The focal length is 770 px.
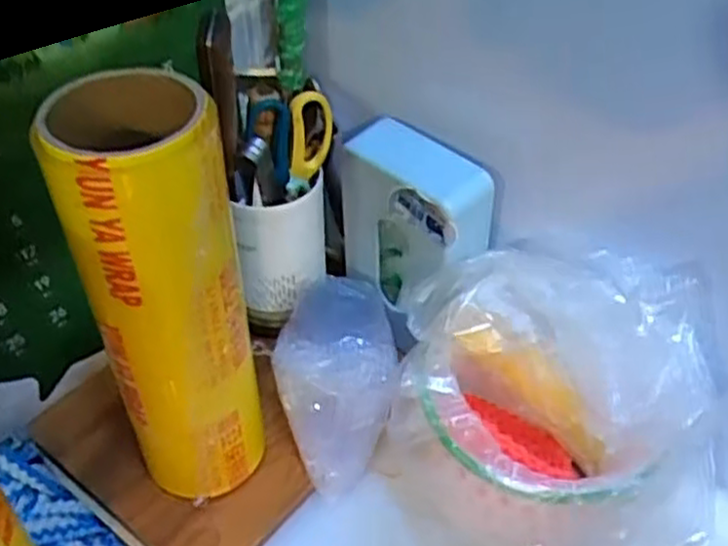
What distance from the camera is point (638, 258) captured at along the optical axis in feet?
1.72

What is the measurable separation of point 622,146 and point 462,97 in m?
0.13

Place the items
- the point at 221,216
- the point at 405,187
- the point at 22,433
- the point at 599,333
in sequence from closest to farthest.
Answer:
the point at 221,216 < the point at 599,333 < the point at 405,187 < the point at 22,433

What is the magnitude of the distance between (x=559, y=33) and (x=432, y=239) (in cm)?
19.6

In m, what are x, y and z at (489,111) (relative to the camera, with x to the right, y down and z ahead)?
(0.094, -0.120, 0.573)

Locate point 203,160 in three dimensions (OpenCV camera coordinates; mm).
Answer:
(-84, -59, 400)

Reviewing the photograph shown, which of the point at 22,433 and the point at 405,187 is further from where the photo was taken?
the point at 22,433

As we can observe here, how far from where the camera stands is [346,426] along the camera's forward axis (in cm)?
57.4

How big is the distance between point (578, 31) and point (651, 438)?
23.5cm

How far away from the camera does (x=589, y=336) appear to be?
504 mm

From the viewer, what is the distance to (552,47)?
42.5cm

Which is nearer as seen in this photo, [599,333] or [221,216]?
[221,216]

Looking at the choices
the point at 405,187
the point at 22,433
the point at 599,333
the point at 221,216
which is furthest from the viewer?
the point at 22,433

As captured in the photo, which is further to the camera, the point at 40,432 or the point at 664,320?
the point at 40,432

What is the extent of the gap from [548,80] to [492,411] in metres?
0.26

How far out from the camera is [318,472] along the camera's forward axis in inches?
23.54

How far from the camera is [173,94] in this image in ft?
1.43

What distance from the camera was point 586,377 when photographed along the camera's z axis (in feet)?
1.70

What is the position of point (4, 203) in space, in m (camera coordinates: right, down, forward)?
(-0.260, -0.050, 0.556)

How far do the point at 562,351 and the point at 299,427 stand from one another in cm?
21.1

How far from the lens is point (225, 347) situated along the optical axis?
495 millimetres

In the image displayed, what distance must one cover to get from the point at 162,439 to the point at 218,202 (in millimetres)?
203

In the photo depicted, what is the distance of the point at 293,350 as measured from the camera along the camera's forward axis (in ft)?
1.96
